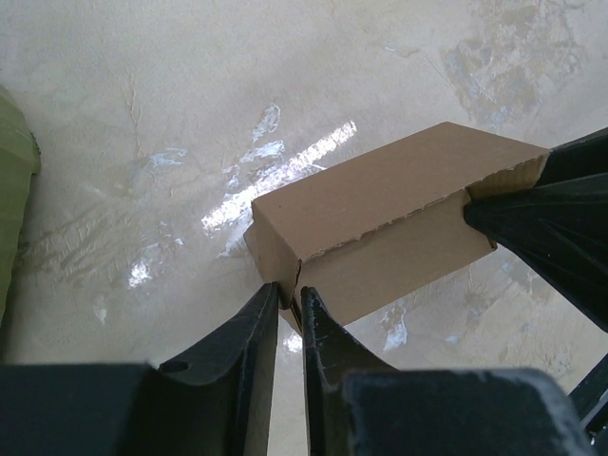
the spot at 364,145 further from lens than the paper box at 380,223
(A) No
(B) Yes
(B) Yes
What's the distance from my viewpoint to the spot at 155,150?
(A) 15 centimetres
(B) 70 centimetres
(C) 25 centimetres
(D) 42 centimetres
(C) 25 centimetres
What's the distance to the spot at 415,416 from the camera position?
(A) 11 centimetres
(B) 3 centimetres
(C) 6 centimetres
(B) 3 centimetres
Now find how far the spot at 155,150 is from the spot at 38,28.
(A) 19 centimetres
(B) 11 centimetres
(B) 11 centimetres
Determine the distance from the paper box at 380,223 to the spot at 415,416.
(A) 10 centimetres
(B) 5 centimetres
(A) 10 centimetres
